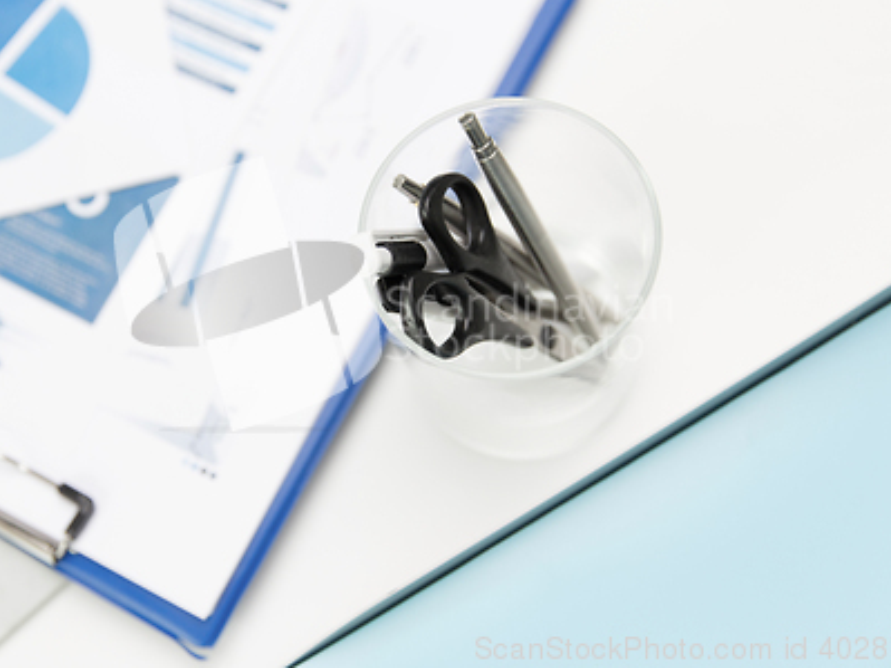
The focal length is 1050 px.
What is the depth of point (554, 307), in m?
0.315
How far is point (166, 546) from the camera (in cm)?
35.2
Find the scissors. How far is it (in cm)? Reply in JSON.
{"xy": [472, 282], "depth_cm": 30.3}
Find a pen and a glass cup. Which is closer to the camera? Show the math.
Pen: at (528, 226), depth: about 30.7 cm
Glass cup: at (583, 242), depth: about 34.2 cm
Compare the depths: 30.7 < 34.2
Answer: pen
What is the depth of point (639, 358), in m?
0.349
